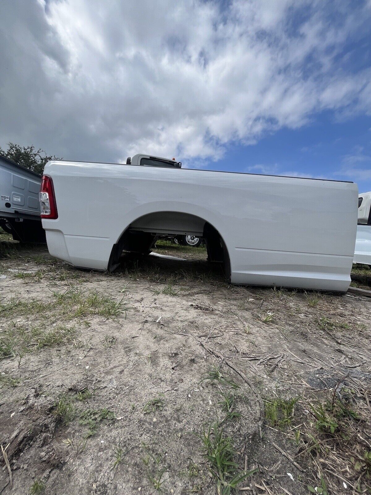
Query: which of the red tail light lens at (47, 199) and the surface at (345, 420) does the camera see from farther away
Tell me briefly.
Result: The farther one is the red tail light lens at (47, 199).
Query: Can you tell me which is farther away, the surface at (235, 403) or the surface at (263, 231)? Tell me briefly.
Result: My answer is the surface at (263, 231).
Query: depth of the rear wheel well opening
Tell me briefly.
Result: 227 cm from the camera.
